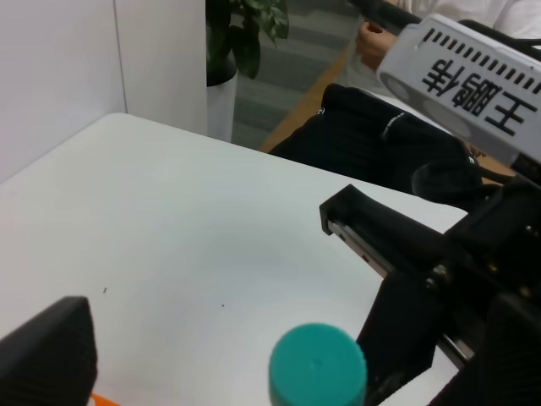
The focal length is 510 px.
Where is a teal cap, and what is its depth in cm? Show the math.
Location: (318, 365)
Edges: (270, 364), (365, 364)
Size in pixels = 365 − 270 = 95 px
Physical size ≈ 2.2 cm
Depth = focal length × physical size / size in pixels = 510 × 2.2 / 95 = 11.8 cm
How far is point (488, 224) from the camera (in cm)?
20.0
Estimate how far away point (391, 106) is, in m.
1.147
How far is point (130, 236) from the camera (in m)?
0.610
